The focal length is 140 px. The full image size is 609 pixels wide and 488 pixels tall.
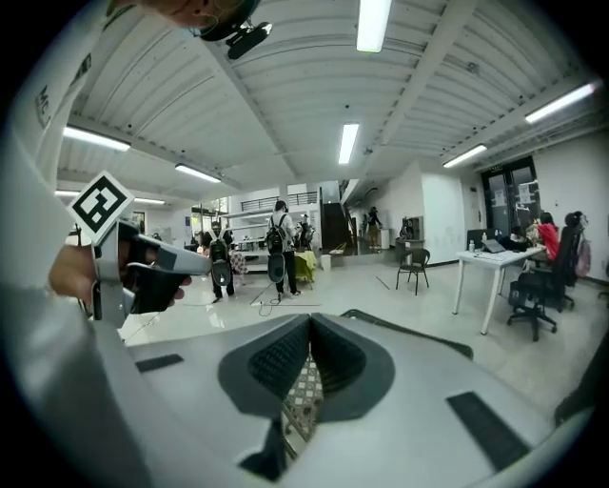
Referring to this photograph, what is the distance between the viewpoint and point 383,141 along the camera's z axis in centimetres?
223.0

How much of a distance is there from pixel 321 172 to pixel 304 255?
2771mm

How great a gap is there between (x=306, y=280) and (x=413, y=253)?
7.437ft

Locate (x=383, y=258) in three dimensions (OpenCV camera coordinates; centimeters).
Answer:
(226.1, 50.9, 412.2)

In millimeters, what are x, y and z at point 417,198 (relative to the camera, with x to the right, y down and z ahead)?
(2840, -1140, 3191)

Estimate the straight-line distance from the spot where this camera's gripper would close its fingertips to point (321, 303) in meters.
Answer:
2.26

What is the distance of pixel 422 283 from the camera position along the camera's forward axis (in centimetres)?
226.1

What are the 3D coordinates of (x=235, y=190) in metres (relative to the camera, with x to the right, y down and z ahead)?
(-2.490, -1.760, 4.425)

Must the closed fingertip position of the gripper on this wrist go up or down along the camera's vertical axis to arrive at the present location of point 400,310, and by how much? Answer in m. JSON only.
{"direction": "down", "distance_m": 0.859}

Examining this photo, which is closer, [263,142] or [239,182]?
[263,142]

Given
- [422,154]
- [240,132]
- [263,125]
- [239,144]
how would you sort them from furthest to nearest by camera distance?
[422,154], [239,144], [240,132], [263,125]

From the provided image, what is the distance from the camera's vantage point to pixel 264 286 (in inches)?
120.99

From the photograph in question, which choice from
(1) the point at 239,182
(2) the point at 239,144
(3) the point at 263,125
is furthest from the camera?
(1) the point at 239,182

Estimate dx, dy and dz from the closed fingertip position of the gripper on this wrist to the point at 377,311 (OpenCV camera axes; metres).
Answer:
(0.926, 0.877, 1.627)

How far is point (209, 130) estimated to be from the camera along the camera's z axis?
172.1cm

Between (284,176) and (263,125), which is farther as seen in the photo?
(284,176)

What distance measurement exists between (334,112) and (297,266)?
2.69 metres

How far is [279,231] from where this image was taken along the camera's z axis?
2.22 meters

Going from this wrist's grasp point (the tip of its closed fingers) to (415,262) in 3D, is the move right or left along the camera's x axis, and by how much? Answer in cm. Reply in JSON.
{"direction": "right", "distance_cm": 187.2}

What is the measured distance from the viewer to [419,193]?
3092 millimetres

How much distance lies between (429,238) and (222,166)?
5.42 meters

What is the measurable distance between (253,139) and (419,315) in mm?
3777

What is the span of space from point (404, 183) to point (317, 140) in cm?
291.5

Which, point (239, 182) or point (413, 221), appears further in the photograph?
point (239, 182)

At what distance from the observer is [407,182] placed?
3.50 m

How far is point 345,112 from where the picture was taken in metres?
1.75

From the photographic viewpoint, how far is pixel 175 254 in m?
0.15
